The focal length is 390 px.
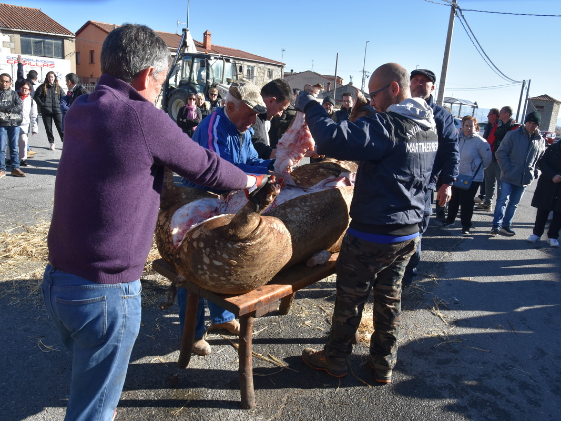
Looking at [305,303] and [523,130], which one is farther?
[523,130]

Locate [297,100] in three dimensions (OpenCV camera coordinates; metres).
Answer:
(0.11, -0.71, 2.51)

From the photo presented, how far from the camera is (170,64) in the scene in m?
1.72

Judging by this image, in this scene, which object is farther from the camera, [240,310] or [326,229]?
[326,229]

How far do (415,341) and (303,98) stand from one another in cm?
228

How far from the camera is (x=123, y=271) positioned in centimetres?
153

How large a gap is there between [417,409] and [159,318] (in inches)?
84.8

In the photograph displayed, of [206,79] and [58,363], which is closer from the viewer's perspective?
[58,363]

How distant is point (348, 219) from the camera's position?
3.11 m

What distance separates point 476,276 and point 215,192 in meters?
3.74

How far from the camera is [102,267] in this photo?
4.80ft

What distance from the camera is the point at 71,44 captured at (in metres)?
33.0

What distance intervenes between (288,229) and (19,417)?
193cm

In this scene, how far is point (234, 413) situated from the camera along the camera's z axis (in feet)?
7.93

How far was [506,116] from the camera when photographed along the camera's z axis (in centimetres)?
753

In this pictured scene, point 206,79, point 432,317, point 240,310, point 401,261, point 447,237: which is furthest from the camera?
point 206,79

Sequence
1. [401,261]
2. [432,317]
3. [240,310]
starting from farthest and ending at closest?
[432,317] > [401,261] > [240,310]

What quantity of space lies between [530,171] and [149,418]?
21.2ft

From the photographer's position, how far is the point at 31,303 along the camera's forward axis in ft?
11.2

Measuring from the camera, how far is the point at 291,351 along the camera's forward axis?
310 centimetres

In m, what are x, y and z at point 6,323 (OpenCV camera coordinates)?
(-2.20, 0.91, 3.09)

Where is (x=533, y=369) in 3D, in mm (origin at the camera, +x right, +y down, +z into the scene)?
(1993, 1247, 3085)

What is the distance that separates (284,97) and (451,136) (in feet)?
6.50
